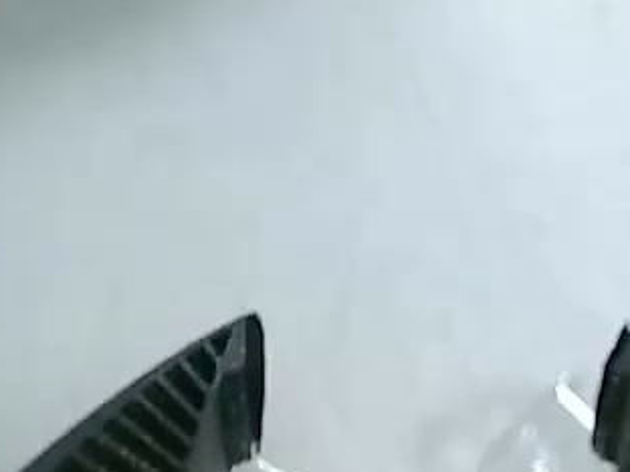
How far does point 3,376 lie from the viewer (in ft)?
0.96

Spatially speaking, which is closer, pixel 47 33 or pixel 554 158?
pixel 554 158

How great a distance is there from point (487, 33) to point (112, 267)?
0.17 metres

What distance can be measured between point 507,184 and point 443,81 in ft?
0.19

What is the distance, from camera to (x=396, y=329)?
11.00 inches

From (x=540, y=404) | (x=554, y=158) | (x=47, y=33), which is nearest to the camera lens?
(x=540, y=404)

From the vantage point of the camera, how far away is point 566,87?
1.088ft

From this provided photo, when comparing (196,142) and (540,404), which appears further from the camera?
(196,142)

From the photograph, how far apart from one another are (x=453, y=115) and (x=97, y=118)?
0.14m

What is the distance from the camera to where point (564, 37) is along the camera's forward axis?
13.71 inches

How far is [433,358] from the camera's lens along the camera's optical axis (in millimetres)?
271

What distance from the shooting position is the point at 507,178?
1.016 ft

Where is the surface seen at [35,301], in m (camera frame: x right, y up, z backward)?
(-0.094, -0.022, -0.309)

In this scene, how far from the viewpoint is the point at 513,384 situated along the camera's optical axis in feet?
0.86

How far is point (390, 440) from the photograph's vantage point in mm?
257

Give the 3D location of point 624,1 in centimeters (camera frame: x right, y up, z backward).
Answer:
(12.2, 9.3, -35.6)

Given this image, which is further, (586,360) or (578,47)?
(578,47)

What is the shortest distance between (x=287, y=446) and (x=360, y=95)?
0.14m

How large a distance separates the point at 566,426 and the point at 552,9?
181 mm

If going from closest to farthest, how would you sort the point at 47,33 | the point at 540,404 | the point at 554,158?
1. the point at 540,404
2. the point at 554,158
3. the point at 47,33

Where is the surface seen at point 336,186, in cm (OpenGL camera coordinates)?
(0.7, 1.7, -31.9)

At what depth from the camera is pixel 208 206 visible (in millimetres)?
323

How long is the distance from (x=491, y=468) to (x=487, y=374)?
0.096 ft
